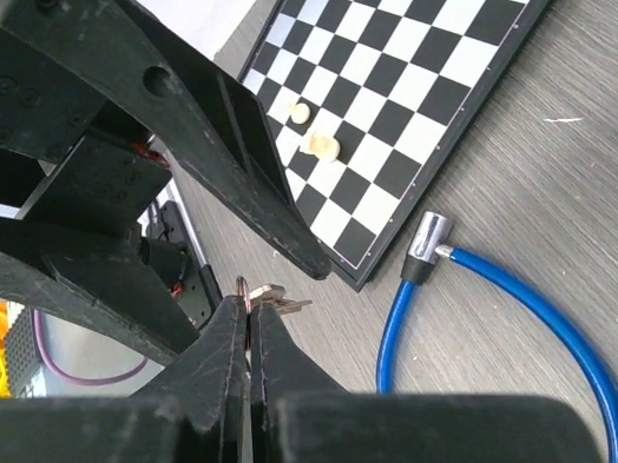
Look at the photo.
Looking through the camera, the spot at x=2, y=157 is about 17 cm away.
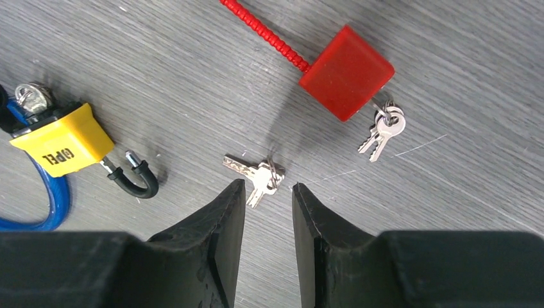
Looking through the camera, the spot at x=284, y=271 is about 23 cm away.
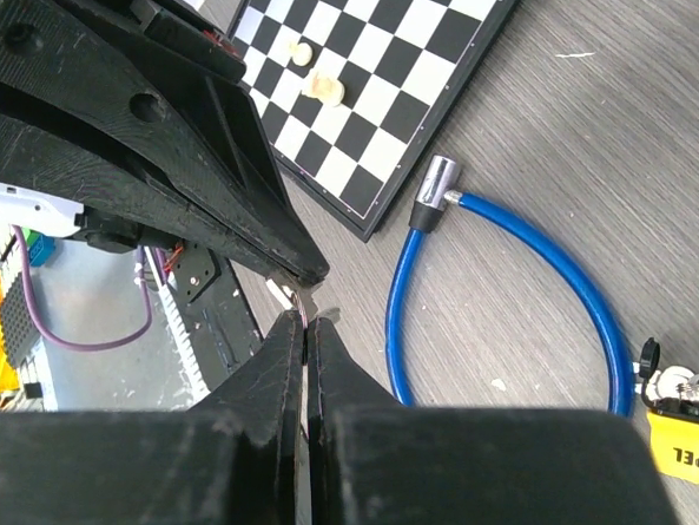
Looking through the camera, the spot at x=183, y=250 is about 62 cm away.
